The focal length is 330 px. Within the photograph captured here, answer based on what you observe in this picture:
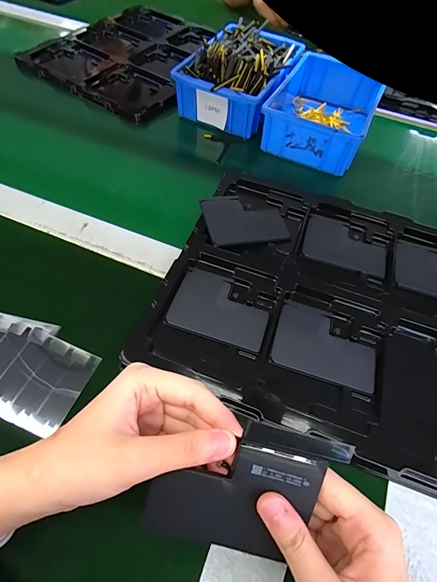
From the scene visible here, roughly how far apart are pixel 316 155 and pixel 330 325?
262 millimetres

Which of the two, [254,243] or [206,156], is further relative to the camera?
[206,156]

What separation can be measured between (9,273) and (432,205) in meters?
0.64

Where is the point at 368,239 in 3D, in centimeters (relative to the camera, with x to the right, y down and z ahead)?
(17.2, -5.9, 38.2)

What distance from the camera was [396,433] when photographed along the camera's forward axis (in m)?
0.26

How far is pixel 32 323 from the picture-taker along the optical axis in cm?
30.6

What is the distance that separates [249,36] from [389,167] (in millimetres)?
314

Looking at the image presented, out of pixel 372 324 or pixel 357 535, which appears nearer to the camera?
pixel 357 535

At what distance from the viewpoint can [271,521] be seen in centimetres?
17.6

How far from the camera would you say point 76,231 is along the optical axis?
0.38 meters

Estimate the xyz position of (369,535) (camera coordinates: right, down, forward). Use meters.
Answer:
(0.076, 0.124, 0.169)

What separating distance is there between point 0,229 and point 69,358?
0.980 ft

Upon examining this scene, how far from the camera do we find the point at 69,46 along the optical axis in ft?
2.08

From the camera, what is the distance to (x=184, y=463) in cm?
17.4

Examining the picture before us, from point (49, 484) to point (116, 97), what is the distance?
60.2 centimetres

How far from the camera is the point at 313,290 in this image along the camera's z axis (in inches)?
13.02

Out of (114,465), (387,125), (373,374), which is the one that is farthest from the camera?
(387,125)

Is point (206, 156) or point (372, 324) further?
point (206, 156)

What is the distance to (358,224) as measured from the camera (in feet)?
1.29

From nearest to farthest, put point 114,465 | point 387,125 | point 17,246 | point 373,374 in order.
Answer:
point 114,465 < point 373,374 < point 17,246 < point 387,125

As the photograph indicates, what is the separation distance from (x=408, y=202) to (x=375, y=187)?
1.85 inches

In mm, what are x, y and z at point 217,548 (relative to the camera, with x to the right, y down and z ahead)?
(-1, 176, 228)

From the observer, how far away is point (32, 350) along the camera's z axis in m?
0.29
